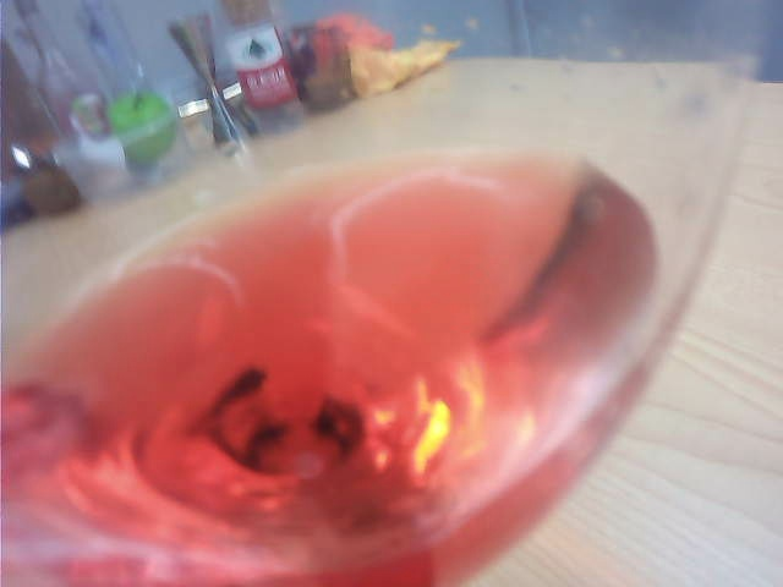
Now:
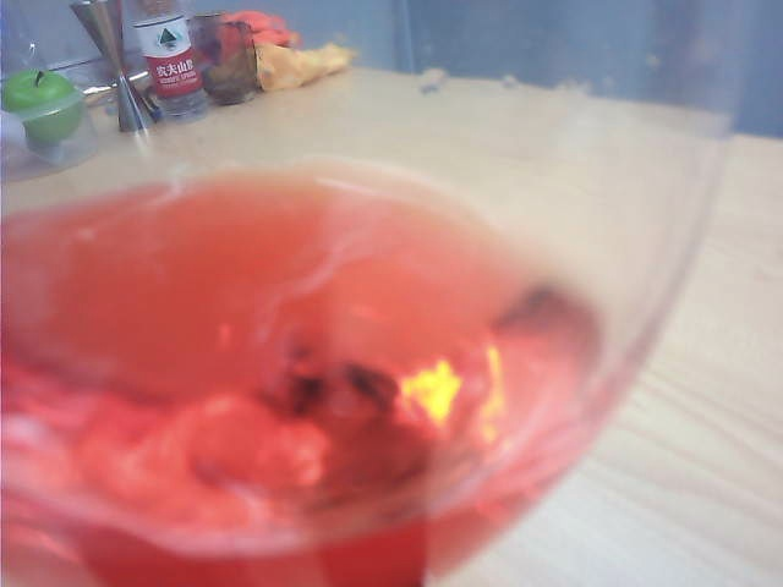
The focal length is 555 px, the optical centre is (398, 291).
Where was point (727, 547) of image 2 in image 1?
out of view
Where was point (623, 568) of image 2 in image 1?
out of view
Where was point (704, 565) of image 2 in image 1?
out of view
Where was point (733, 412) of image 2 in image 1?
out of view
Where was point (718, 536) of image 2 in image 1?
out of view
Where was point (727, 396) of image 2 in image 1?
out of view
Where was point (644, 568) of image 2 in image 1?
out of view
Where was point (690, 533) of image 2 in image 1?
out of view
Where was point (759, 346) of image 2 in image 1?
out of view
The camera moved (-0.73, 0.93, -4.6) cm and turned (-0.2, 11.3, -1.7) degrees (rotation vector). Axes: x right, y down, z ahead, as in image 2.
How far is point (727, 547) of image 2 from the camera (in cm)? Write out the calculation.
Same point in image 1: out of view, so can't triangulate
Estimated depth ≈ 19.3 cm
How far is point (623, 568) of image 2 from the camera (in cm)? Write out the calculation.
Same point in image 1: out of view, so can't triangulate
Estimated depth ≈ 19.1 cm
